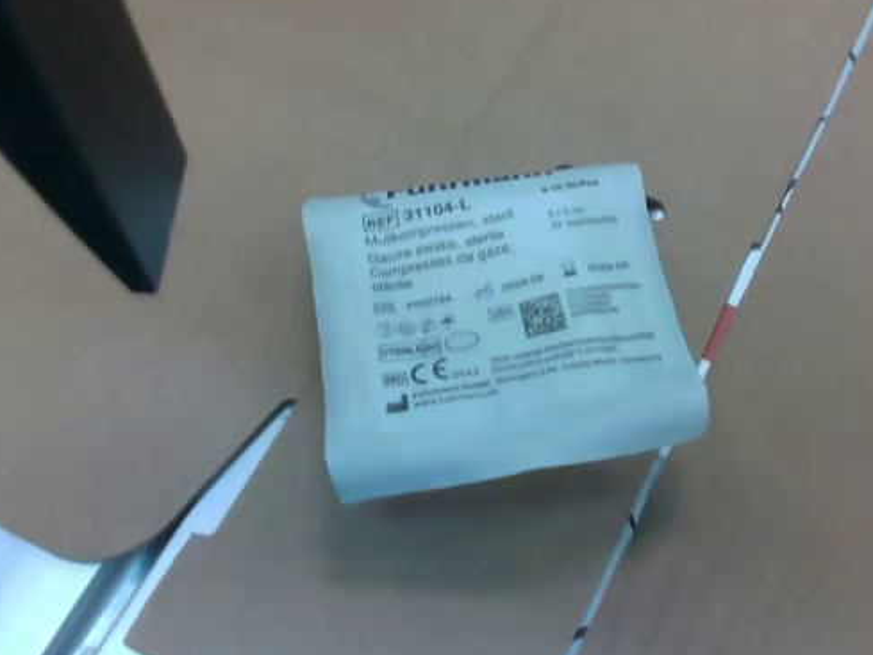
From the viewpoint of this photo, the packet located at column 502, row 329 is 21 cm away.
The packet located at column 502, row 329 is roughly 7 cm across.
